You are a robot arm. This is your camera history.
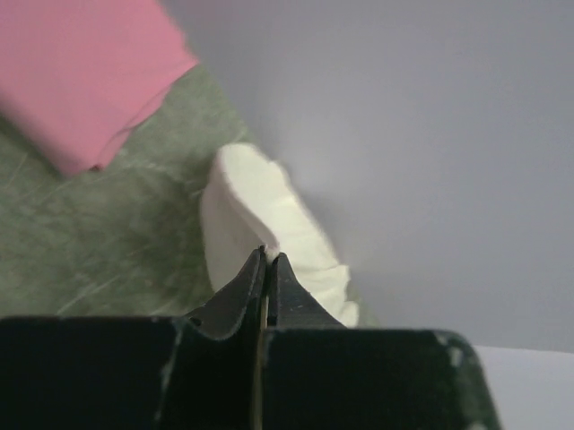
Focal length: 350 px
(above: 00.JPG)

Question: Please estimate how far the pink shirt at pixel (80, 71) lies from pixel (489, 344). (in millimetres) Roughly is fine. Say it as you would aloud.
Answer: One thousand thirteen millimetres.

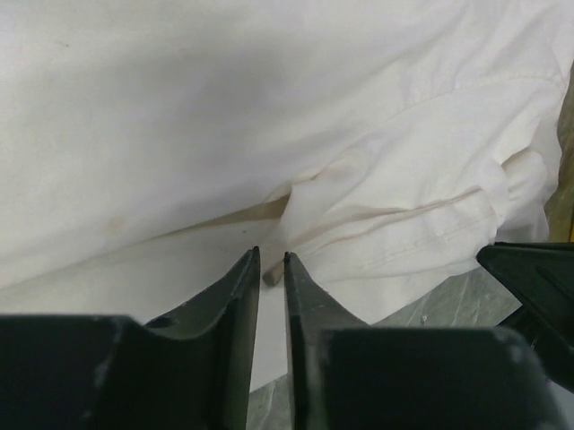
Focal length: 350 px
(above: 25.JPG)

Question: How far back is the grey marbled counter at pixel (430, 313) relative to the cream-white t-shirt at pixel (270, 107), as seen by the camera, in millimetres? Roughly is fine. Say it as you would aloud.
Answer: One hundred twenty-eight millimetres.

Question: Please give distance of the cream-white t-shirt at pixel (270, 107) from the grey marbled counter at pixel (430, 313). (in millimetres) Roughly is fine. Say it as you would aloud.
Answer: Two hundred twenty-one millimetres.

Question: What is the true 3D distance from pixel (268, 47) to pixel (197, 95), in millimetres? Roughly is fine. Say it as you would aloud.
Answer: Thirty-eight millimetres.

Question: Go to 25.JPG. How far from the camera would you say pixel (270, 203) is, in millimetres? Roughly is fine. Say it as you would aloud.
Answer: One hundred seventy-three millimetres.

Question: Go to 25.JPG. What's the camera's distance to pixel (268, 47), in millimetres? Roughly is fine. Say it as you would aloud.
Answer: One hundred fifty millimetres.

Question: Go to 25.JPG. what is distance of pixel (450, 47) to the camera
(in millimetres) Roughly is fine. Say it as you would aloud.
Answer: One hundred ninety-seven millimetres.

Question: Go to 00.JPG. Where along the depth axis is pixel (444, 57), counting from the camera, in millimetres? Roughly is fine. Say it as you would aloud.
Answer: Three hundred eighty-three millimetres.

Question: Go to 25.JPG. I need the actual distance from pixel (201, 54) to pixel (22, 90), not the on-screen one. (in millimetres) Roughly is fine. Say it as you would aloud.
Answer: Sixty-three millimetres.

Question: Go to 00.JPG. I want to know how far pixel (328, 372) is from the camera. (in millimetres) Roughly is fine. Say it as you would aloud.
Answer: Thirty-one millimetres.

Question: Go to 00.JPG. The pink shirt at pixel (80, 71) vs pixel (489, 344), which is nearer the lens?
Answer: The pink shirt at pixel (80, 71).

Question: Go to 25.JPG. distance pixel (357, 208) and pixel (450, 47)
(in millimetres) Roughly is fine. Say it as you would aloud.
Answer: One hundred seven millimetres.

